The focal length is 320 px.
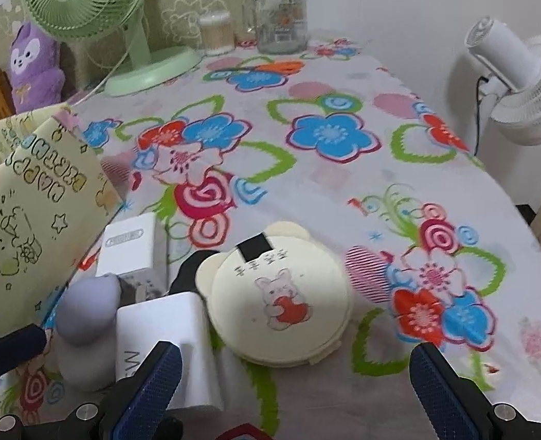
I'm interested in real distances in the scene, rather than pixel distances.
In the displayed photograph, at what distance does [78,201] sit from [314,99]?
0.248 metres

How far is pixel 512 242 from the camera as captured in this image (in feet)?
0.556

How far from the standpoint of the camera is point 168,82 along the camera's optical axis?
0.428 m

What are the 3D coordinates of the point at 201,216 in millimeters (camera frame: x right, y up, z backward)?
(-47, 3, -213)

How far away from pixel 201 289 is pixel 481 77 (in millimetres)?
639

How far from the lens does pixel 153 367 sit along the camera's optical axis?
9.0 cm

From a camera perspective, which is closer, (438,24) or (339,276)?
(339,276)

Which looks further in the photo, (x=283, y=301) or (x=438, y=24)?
(x=438, y=24)

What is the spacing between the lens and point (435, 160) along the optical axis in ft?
0.768

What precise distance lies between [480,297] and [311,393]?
11.0 centimetres

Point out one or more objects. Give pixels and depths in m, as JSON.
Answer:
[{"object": "jar", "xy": [282, 18], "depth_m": 0.408}, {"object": "tablecloth", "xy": [348, 164], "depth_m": 0.236}]

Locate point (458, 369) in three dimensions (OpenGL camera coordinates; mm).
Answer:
(92, -71, -122)

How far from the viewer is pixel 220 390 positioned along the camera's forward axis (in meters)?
0.132

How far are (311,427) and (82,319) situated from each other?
0.123 metres

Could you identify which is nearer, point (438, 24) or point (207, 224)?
point (207, 224)

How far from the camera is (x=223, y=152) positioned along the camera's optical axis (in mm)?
266

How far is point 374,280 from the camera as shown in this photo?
0.539 ft

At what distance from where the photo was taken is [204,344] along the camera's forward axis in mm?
131
